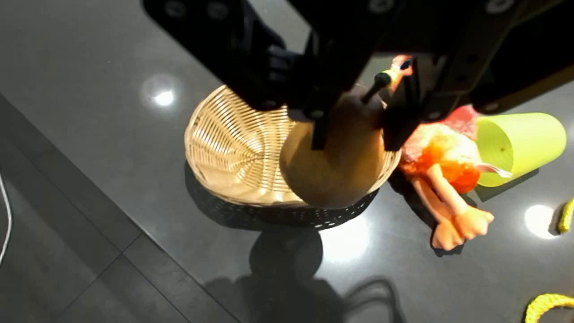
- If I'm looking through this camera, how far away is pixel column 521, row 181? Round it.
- 41 cm
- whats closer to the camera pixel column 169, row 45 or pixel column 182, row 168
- Pixel column 182, row 168
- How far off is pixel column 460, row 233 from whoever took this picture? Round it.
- 34 cm
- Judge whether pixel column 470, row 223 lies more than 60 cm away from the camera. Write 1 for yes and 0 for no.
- 0
